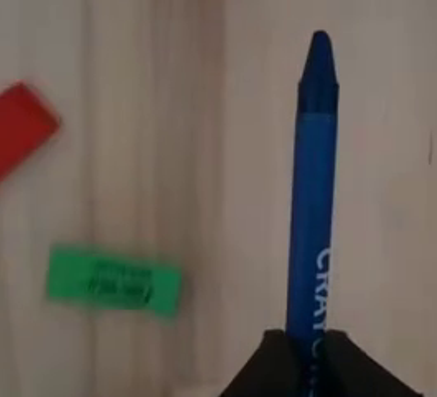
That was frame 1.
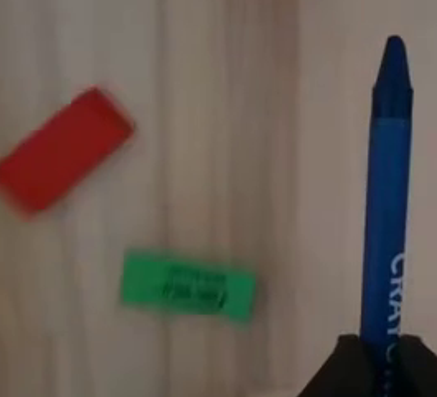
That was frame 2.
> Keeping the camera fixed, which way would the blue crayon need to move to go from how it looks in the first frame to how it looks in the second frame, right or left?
right
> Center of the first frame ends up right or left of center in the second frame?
right
